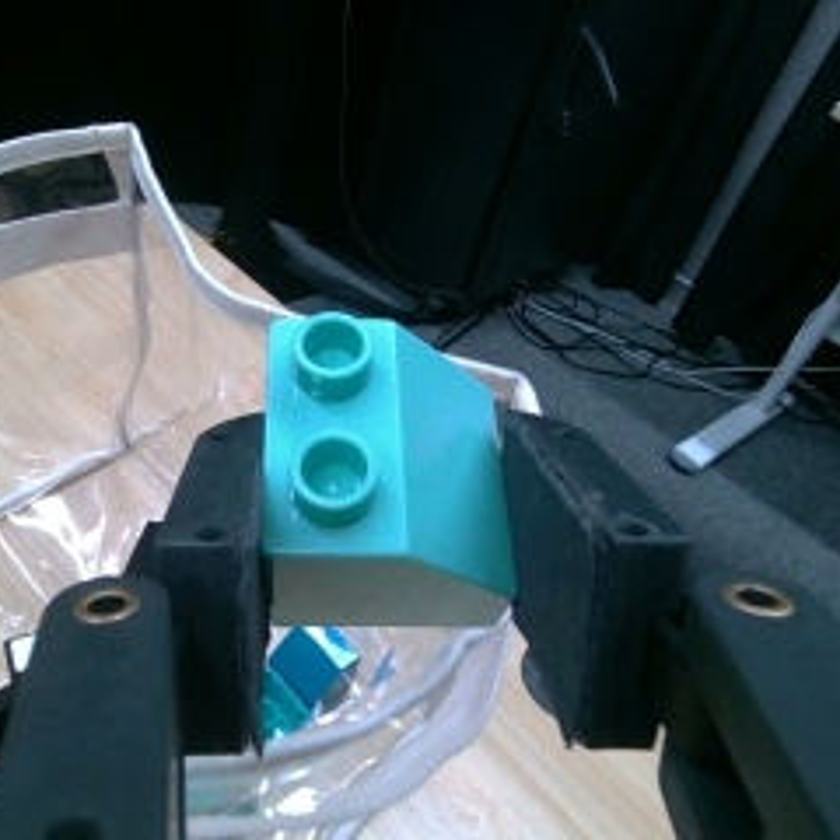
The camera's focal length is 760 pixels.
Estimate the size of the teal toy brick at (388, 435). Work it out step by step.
Real size ≈ 3.8 cm
Endpoints: (388, 323), (388, 624)
Size in the image = 624 - 323 = 301 px
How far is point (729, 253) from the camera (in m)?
1.82
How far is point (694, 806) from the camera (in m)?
0.07
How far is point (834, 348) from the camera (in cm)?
177.8
